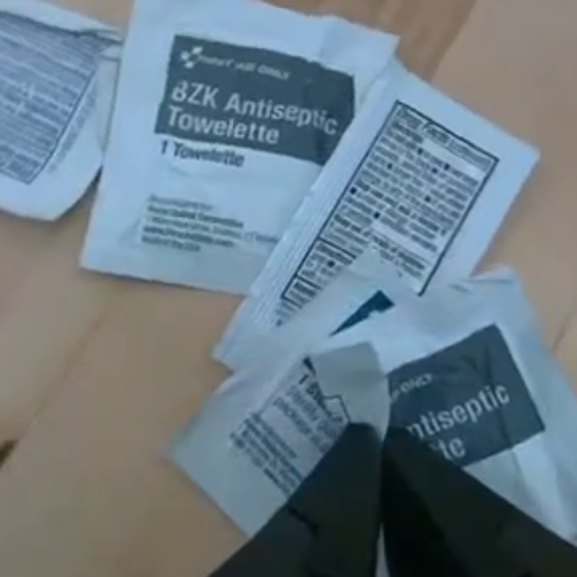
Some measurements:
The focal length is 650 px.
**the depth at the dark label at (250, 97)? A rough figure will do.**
12 cm

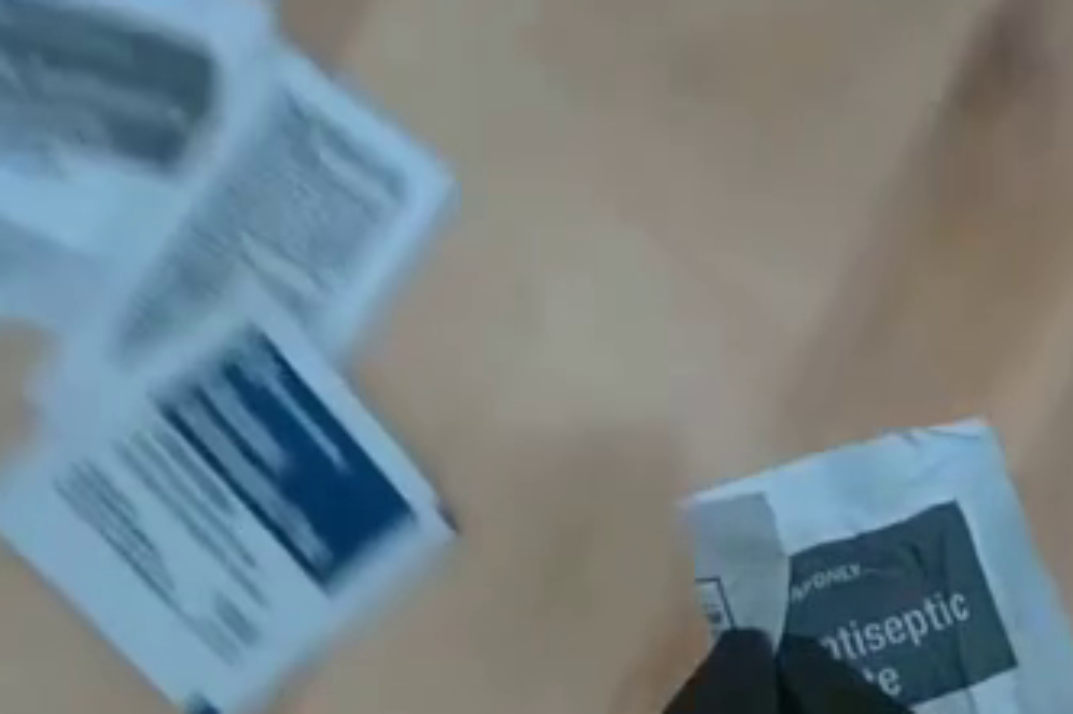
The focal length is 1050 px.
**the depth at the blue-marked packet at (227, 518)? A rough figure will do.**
15 cm

